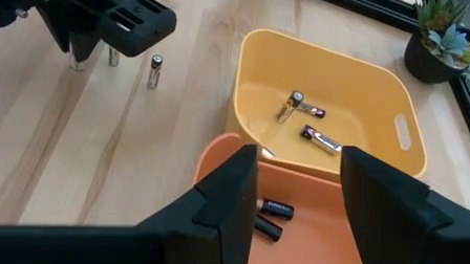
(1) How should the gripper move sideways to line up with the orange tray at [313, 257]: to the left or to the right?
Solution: right
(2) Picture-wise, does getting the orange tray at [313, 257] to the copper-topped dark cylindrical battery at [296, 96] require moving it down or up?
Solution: up
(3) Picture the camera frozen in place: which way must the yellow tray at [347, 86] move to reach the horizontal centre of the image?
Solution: left
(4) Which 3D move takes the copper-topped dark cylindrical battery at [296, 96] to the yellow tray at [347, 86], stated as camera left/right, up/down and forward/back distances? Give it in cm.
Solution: right: 6.6 / up: 1.3 / forward: 5.0
